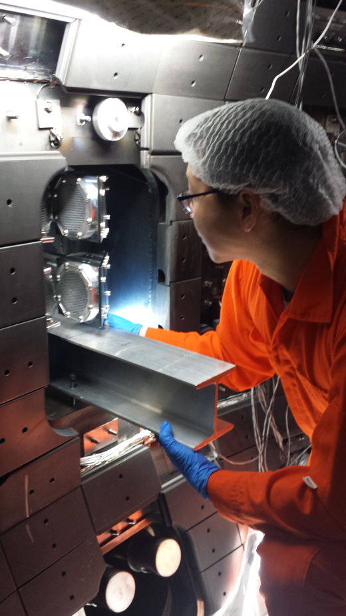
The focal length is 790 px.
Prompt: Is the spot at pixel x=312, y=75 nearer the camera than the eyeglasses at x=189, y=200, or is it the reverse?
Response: The eyeglasses at x=189, y=200

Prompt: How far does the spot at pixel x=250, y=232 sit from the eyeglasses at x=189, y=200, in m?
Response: About 0.131 m

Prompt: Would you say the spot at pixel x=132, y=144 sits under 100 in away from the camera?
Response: Yes

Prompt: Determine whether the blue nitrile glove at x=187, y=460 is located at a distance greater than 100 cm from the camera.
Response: Yes

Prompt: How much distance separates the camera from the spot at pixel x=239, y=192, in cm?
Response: About 138.6 cm

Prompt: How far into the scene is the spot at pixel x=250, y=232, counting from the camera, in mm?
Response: About 1417 mm

